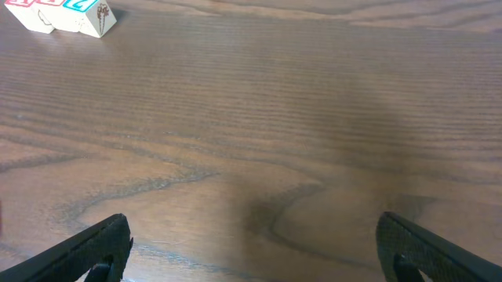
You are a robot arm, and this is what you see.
Operator: Next target the block located at 39,22: what gripper-frame move gets the fingertips there?
Robot: Left 22.1 cm; up 7.4 cm; forward 21.8 cm
